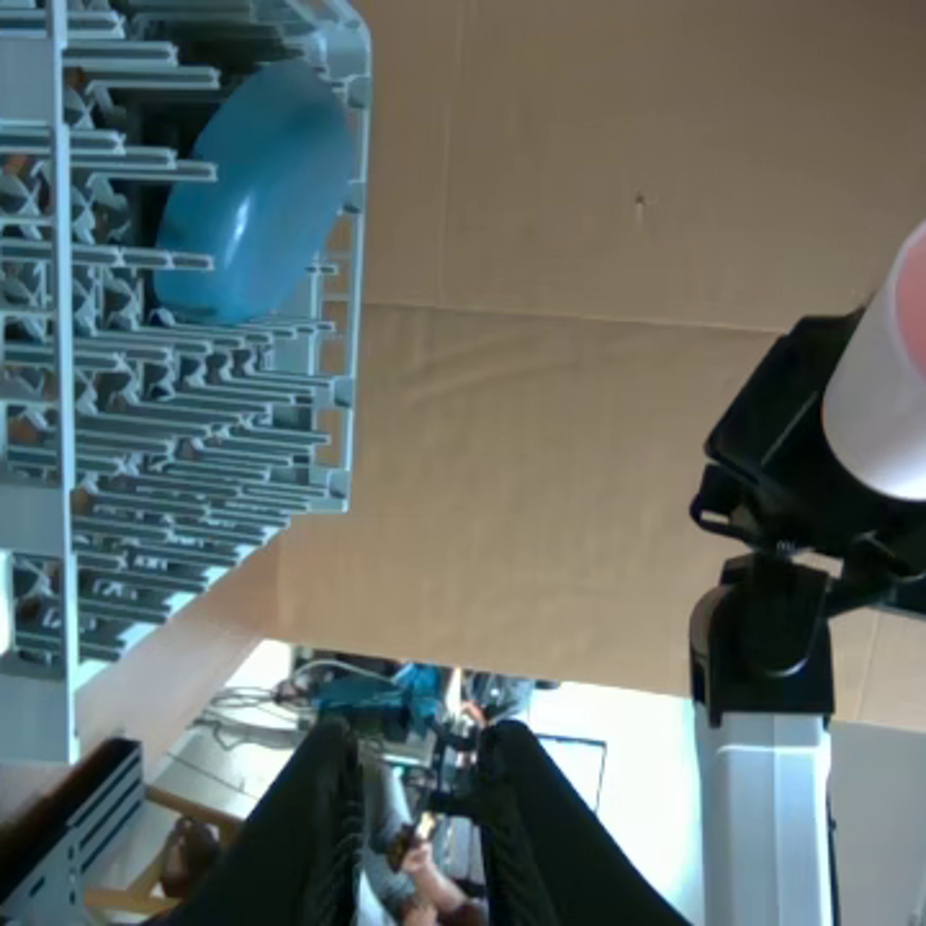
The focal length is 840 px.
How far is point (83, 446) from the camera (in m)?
0.49
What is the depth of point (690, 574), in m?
0.88
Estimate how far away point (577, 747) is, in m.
2.70
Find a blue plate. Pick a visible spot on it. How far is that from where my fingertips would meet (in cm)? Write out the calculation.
Where the fingertips would meet: pixel (411, 760), depth ≈ 9.5 cm
Blue plate: pixel (250, 219), depth ≈ 53.5 cm
Ahead = object depth − fingertip depth = 53.5 − 9.5 = 44.0 cm
Right of the fingertips ≈ -10.8 cm
Down from the fingertips ≈ -19.0 cm
Distance = √(ahead² + right² + down²) = √(44.0² + (-10.8)² + (-19.0)²) = 49.1 cm
